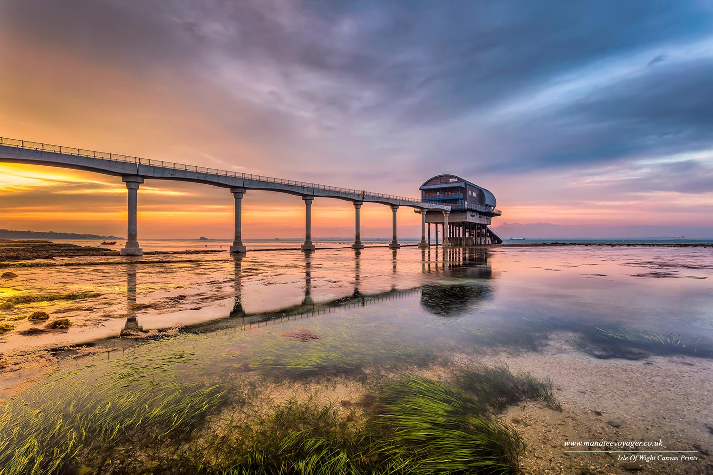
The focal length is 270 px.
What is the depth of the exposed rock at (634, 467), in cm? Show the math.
Endpoints: (622, 466), (642, 466)
Actual size ~ 19.4 cm
Size in pixels = 642 - 622 = 20 px
Distance = focal length * actual size / size in pixels = 270 * 19.4 / 20 = 261.9 cm
